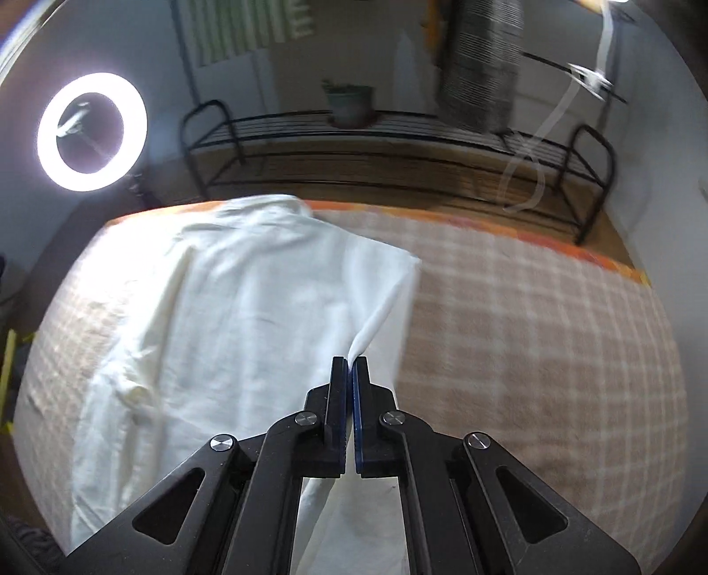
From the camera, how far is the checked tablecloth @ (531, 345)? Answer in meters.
~0.203 m
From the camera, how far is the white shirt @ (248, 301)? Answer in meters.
~0.242 m
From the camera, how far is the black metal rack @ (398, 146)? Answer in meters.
~1.030 m
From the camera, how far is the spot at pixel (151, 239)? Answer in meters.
~0.349 m
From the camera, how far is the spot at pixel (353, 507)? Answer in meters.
~0.144 m
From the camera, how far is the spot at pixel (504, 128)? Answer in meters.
~0.508 m
